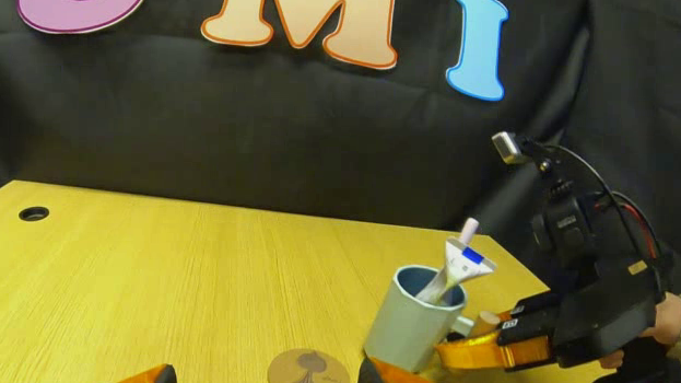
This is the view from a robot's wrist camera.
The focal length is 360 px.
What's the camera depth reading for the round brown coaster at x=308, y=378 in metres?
0.282 meters

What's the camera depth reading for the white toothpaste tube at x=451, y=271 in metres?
0.279 meters

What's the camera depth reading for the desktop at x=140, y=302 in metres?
0.313 meters

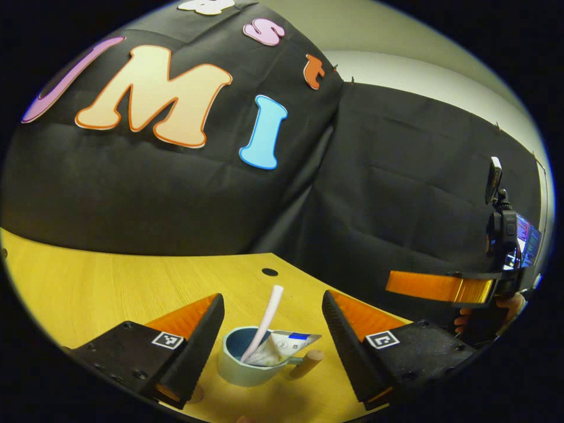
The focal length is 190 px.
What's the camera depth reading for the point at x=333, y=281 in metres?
0.774 meters

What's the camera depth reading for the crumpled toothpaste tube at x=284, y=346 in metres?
0.119 meters

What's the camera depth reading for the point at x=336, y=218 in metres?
0.799 meters

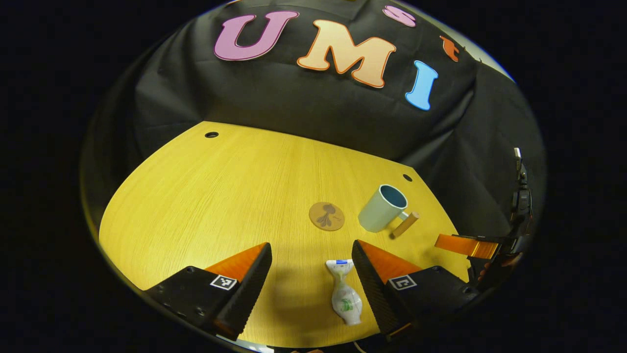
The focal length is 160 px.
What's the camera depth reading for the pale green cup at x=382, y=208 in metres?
0.276 meters

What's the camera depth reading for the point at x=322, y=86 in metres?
0.476 meters

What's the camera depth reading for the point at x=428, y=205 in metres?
0.468 meters

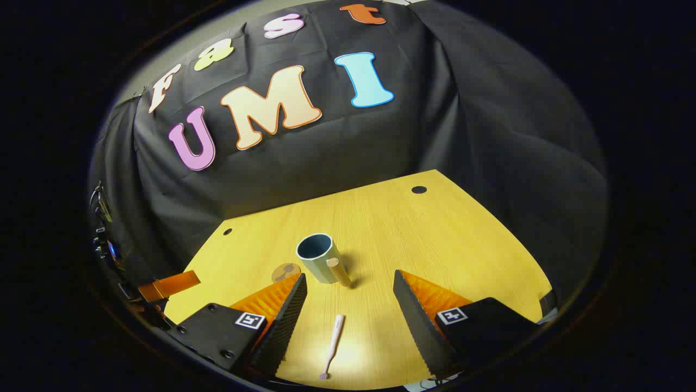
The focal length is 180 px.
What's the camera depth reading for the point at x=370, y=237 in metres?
0.408 meters

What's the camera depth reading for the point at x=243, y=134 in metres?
0.562 meters

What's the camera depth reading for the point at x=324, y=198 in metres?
0.679 meters

